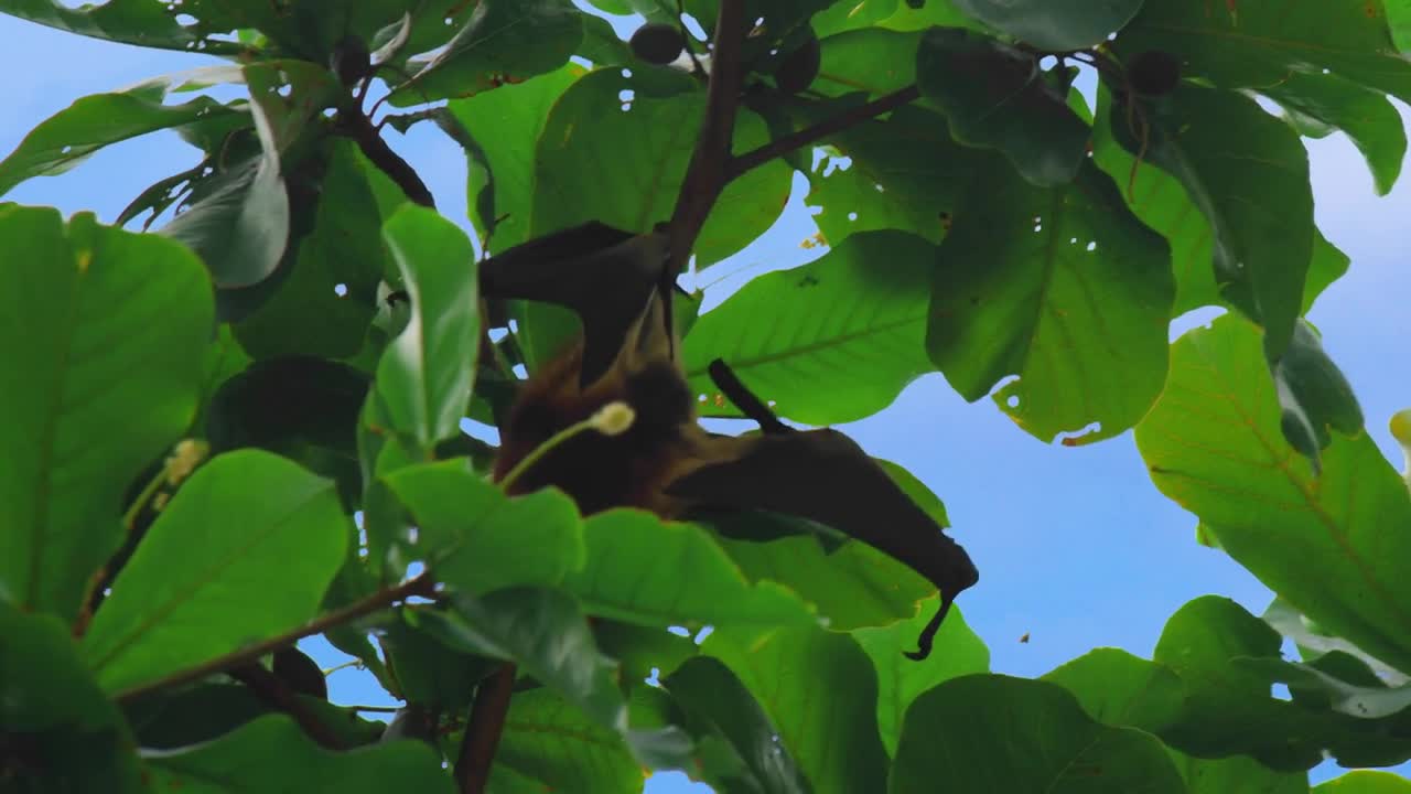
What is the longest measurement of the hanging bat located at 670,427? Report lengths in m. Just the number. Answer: 0.41
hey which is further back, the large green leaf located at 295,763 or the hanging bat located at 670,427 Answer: hanging bat
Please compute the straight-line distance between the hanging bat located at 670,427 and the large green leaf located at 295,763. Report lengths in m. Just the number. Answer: 0.45
